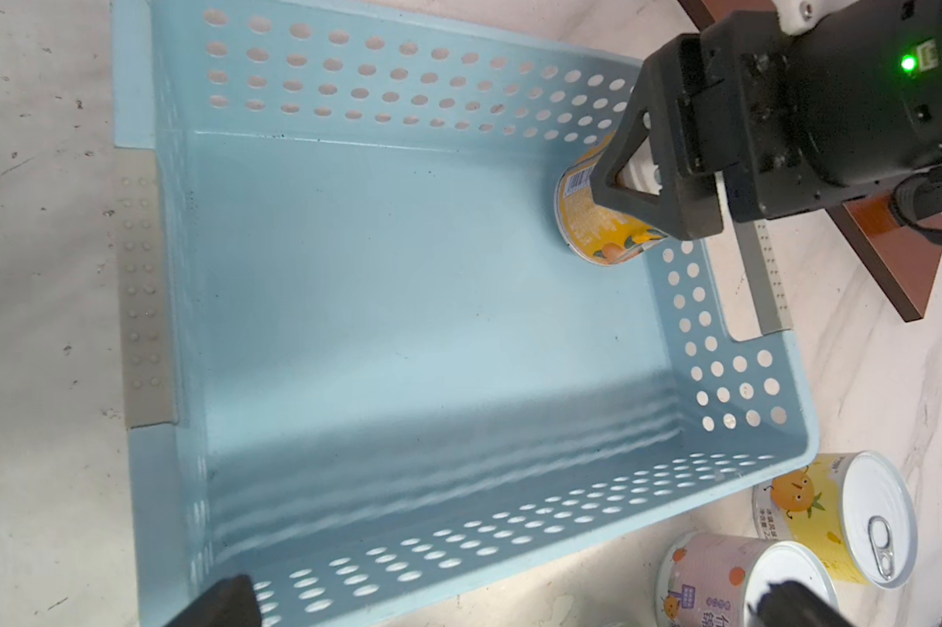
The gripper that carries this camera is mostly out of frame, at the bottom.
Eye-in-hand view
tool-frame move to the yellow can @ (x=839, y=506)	19.3 cm right, 14.6 cm down, 16.5 cm forward
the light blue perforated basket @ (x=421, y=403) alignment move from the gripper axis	4.7 cm left, 6.9 cm down
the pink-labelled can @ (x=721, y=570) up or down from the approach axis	down
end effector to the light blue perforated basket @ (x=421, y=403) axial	15.5 cm
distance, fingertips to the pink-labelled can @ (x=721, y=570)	22.5 cm
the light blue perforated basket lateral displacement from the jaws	4.7 cm left
